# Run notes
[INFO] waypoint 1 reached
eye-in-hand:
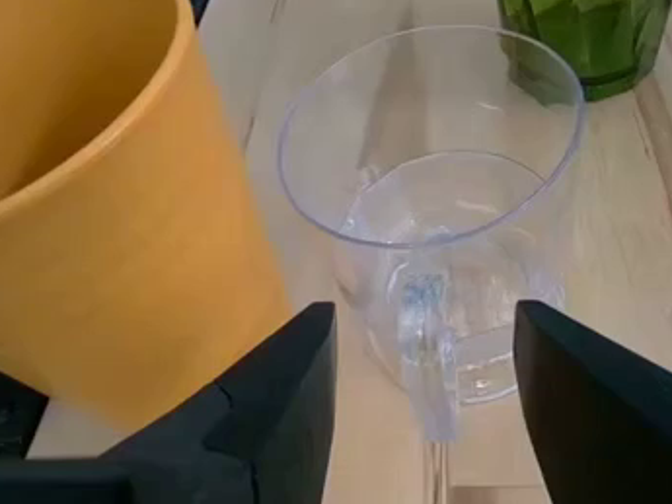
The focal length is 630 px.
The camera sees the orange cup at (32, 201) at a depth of ten centimetres.
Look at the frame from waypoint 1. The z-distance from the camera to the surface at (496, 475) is eighteen centimetres.
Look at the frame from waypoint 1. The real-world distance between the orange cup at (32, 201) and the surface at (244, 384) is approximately five centimetres.
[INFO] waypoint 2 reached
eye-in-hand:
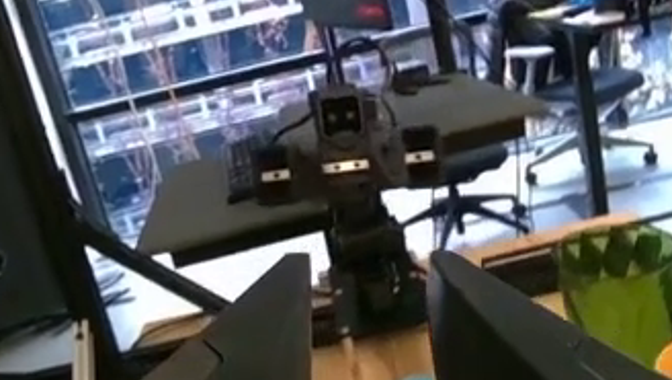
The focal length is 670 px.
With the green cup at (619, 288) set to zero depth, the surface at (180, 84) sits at three hundred sixty-three centimetres.
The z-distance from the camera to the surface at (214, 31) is four hundred three centimetres.
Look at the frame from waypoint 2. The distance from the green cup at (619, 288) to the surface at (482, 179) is three hundred twenty-three centimetres.
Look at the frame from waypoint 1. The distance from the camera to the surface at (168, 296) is thirteen centimetres.
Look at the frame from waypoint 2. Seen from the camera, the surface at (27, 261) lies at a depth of three hundred thirty-one centimetres.
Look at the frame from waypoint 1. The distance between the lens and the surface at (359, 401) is twenty centimetres.
